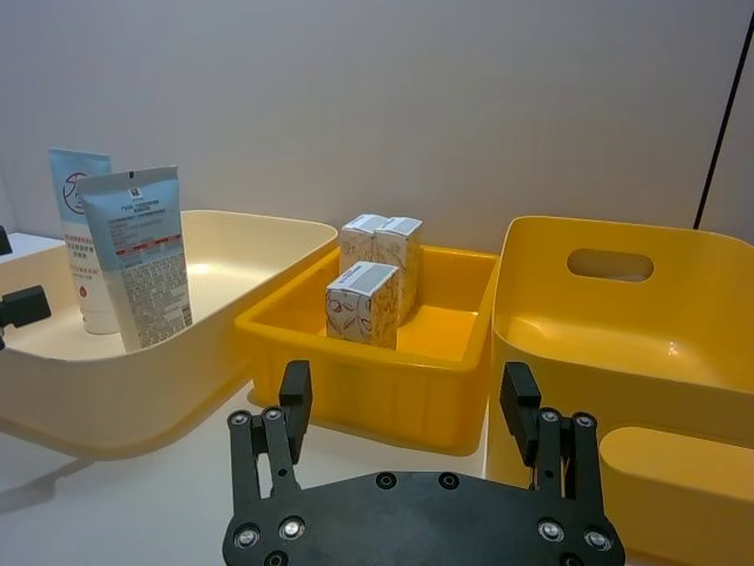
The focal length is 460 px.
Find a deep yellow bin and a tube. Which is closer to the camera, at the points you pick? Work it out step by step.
Deep yellow bin: at (629, 317), depth ≈ 47.5 cm
Tube: at (132, 209), depth ≈ 32.3 cm
Depths: 32.3 < 47.5
Closer to the camera: tube
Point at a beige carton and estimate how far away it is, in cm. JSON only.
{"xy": [362, 297], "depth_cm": 31.5}
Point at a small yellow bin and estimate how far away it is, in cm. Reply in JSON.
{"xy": [417, 395], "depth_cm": 30.9}
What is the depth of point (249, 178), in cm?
59.3
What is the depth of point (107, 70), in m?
0.610
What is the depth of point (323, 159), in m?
0.547
